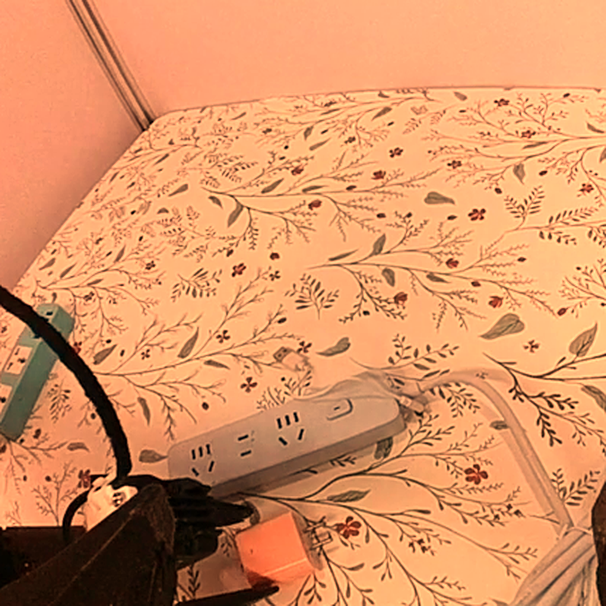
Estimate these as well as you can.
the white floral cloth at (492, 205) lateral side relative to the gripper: Right
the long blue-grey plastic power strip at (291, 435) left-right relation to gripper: Left
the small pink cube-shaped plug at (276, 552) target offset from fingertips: Left 6.1 centimetres; down 18.4 centimetres; forward 10.2 centimetres
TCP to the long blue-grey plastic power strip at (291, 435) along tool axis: 17.5 centimetres
